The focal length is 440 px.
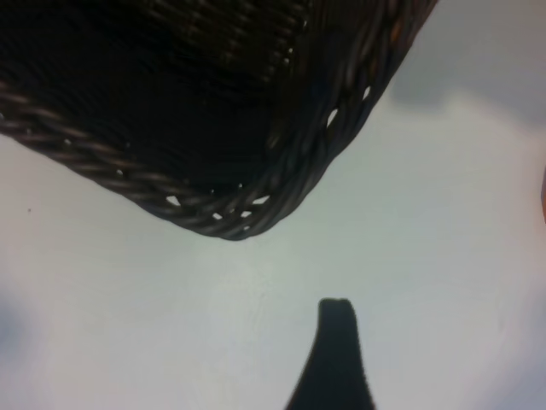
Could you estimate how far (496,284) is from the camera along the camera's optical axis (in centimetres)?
28.0

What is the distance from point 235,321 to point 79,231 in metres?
0.123

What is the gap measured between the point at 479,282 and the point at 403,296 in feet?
0.156

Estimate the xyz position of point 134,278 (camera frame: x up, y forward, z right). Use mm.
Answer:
(-57, 301, -97)

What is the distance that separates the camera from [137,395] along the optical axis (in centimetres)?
30.7

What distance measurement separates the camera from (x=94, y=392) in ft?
1.016

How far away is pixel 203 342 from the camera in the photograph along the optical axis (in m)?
0.300

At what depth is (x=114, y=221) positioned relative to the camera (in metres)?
0.299

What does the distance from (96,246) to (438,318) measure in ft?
0.762

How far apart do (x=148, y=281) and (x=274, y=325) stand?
0.298ft

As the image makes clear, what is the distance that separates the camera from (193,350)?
30.1 centimetres

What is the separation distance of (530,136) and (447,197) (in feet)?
0.200

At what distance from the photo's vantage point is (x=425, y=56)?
0.896 ft

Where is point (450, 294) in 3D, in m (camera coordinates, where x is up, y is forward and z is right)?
(-0.063, 0.282, 0.112)

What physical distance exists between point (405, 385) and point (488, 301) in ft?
0.252

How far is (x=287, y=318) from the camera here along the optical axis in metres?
0.293

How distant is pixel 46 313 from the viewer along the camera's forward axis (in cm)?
30.8

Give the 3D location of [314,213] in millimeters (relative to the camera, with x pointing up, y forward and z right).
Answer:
(-12, 287, 25)
